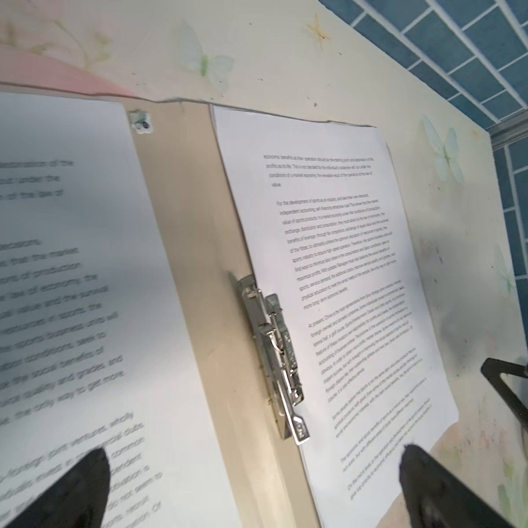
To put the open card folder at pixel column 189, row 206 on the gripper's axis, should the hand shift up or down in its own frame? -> up
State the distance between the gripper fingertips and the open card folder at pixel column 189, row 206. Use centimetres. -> 13.2 centimeters
